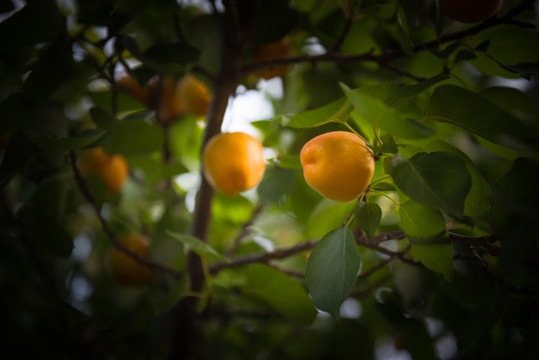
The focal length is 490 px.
Which is closest to the camera between the green leaf near <479, 117> and the brown branch near <109, 229>?
=> the green leaf
Compare the point at <134, 188> with the ripe orange apricot near <337, 165>: which one is closer to the camera?
=> the ripe orange apricot near <337, 165>
Along the viewing direction, how far away is the point at <343, 172>?
=> 28.6 cm
Which object has the greater depth, the point at <150, 168> or the point at <219, 166>?
=> the point at <150, 168>
Distance from the point at <219, 166> to the brown branch near <109, 229>?
=> 12.8 cm
